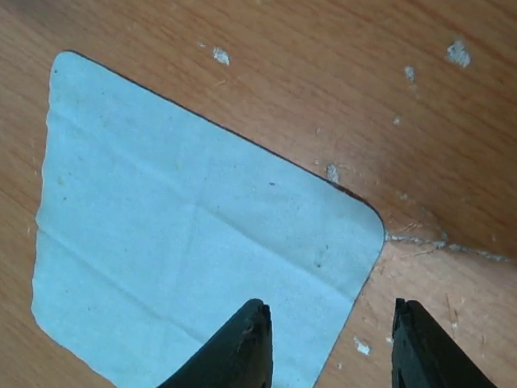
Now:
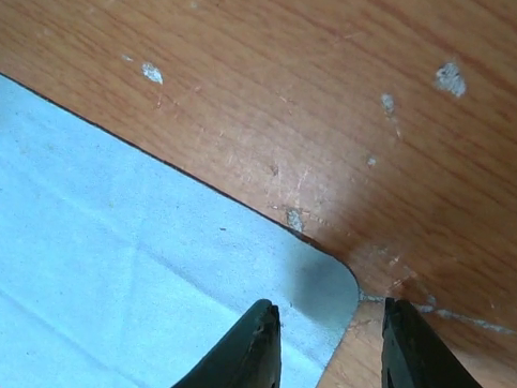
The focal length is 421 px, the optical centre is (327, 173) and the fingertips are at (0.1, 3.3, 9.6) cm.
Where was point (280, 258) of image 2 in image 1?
[319, 206]
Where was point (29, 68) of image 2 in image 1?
[117, 55]
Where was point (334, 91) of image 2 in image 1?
[368, 66]
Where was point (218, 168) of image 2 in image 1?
[271, 132]
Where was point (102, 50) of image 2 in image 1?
[180, 39]
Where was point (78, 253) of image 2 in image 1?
[144, 212]
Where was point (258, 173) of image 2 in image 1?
[304, 134]
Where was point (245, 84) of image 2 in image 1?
[297, 62]
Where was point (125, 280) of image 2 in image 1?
[184, 234]
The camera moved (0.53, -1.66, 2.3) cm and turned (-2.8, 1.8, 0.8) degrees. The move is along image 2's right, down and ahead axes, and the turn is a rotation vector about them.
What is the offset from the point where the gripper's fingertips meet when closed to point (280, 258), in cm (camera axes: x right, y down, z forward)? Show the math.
Same point in image 1: (319, 206)
Lens distortion: small
With the camera's turn undone = (319, 206) rotated by (2.8, -1.8, -0.8) degrees = (306, 186)
Shift in y = 186 - 258 = -72 px
Pixels from centre = 186 - 173 = 13 px
Depth = (focal length * move down - pixels from centre * move ahead) / shift = (421 * (-1.66) - 13 * 2.3) / (-72) = (-698.86 - 29.9) / (-72) = -728.76 / (-72) = 10.1 cm
Right of the camera = (x - centre x) * depth / focal length = (280 - 327) * 10.1 / 421 = -1.1 cm
Down from the camera = (y - centre y) * depth / focal length = (258 - 173) * 10.1 / 421 = 2.0 cm
Offset = (right, down, depth) - fingertips = (-1.1, 2.0, 10.1) - (0.1, 3.3, 9.6) = (-1.2, -1.3, 0.5) cm
Is that point where the fingertips would close? maybe
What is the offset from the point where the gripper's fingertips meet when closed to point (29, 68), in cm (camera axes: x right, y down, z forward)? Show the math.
Same point in image 1: (117, 55)
Lens distortion: small
With the camera's turn undone = (117, 55) rotated by (2.8, -1.8, -0.8) degrees = (95, 33)
Shift in x = 95 - 29 = 66 px
Pixels from centre = 95 - 327 = -232 px
Depth = (focal length * move right - pixels from centre * move ahead) / shift = (421 * 0.53 - (-232) * 2.3) / 66 = (223.13 - (-533.6)) / 66 = 756.73 / 66 = 11.5 cm
Right of the camera ~ -8.3 cm
Down from the camera ~ -2.9 cm
Offset = (right, down, depth) - fingertips = (-8.3, -2.9, 11.5) - (0.1, 3.3, 9.6) = (-8.4, -6.2, 1.9) cm
Is that point where the fingertips would close? no
